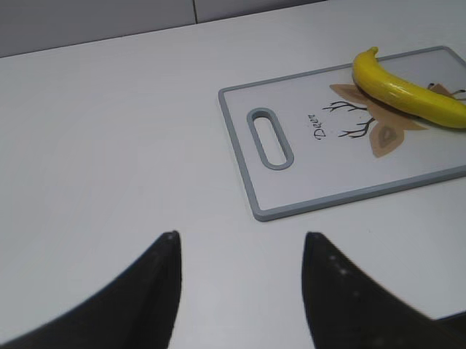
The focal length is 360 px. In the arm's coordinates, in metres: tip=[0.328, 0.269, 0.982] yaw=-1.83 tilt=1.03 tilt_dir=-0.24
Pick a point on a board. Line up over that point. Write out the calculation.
Board: at (240, 145)
Going straight down, the gripper lands: below the image
Gap right in the image ≈ -0.004 m
Gap up in the image ≈ 0.246 m
Image right, in the arm's axes = (cos(yaw), sin(yaw)) = (cos(-1.83), sin(-1.83)) = (-0.256, -0.967)
Image up, in the arm's axes = (-sin(yaw), cos(yaw)) = (0.967, -0.256)
Move = gap right × image right + gap up × image up = -0.004 × (-0.256, -0.967) + 0.246 × (0.967, -0.256) = (0.239, -0.059) m
New position = tip + move = (0.328, 0.269) + (0.239, -0.059) = (0.567, 0.210) m
Distance to move = √(0.239² + (-0.059)²) = 0.246 m
Lined up before the move (within 0.02 m)? 0.246 ≥ 0.02, so no
